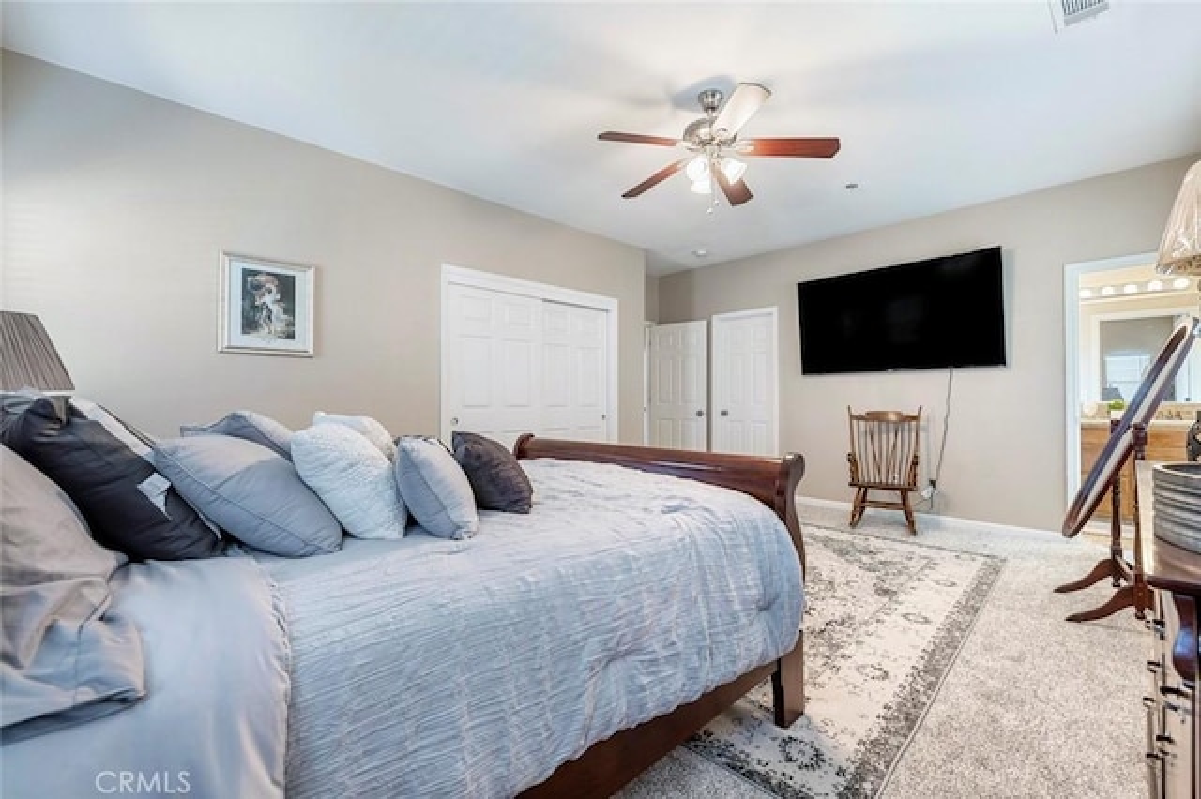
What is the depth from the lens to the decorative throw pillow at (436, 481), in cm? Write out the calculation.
Edges: (412, 436), (457, 539)
Actual span across the line of sight: about 29.4 cm
Apparent span = sqrt((457 - 412)^2 + (539 - 436)^2) = 112 px
Focal length: about 510 px
Distance = focal length * actual span / apparent span = 510 * 29.4 / 112 = 133.9 cm
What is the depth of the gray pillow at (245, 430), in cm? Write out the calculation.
Edges: (180, 427), (291, 453)
Actual span across the line of sight: about 32.3 cm
Apparent span = sqrt((291 - 180)^2 + (453 - 427)^2) = 114 px
Distance = focal length * actual span / apparent span = 510 * 32.3 / 114 = 144.5 cm
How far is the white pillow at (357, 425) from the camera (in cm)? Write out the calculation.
Edges: (314, 413), (394, 451)
Actual span across the line of sight: about 28.6 cm
Apparent span = sqrt((394 - 314)^2 + (451 - 413)^2) = 89 px
Distance = focal length * actual span / apparent span = 510 * 28.6 / 89 = 163.9 cm
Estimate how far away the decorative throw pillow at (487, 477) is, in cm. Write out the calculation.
Edges: (453, 432), (528, 513)
Actual span across the line of sight: about 34.7 cm
Apparent span = sqrt((528 - 453)^2 + (513 - 432)^2) = 110 px
Distance = focal length * actual span / apparent span = 510 * 34.7 / 110 = 160.9 cm
